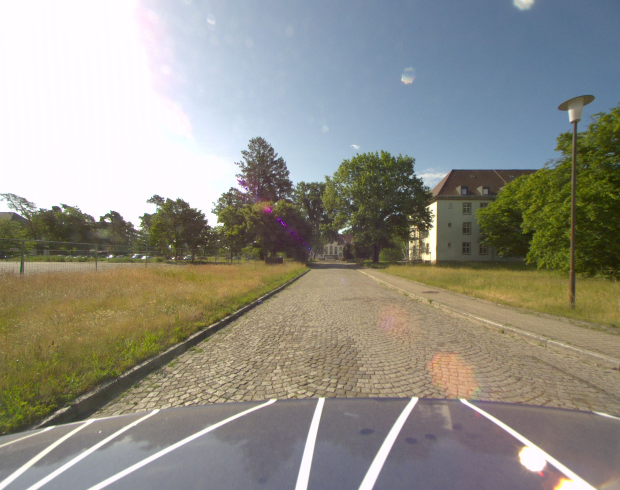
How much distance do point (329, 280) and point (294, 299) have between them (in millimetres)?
8079

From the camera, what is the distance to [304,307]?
9.21m

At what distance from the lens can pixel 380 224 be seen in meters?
39.8

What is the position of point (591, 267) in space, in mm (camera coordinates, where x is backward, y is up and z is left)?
(-16604, -1405, -17879)

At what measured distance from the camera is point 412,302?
34.3 ft

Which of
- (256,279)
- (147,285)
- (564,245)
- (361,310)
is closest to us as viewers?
(361,310)

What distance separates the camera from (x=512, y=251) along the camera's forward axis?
121ft

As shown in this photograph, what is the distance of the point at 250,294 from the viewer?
10.7m

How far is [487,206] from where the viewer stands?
154ft

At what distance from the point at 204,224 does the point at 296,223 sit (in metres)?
16.5

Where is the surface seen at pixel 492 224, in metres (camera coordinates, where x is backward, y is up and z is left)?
(-38.48, 2.89, -26.19)

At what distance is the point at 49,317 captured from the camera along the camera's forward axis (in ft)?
19.3

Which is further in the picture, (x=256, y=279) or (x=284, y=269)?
(x=284, y=269)

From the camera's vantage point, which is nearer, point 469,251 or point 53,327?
point 53,327

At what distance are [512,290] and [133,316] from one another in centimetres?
1252

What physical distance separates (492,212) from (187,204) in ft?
160

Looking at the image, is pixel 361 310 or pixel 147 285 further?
pixel 147 285

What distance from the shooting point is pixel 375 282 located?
64.7ft

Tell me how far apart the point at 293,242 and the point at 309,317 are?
3858 cm

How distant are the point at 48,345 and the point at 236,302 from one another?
498 cm

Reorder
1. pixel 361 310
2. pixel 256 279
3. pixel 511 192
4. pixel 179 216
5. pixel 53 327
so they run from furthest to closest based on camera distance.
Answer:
pixel 179 216, pixel 511 192, pixel 256 279, pixel 361 310, pixel 53 327

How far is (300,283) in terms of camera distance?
739 inches

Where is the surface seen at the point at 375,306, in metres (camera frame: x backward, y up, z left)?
(-9.04, -2.07, -2.21)
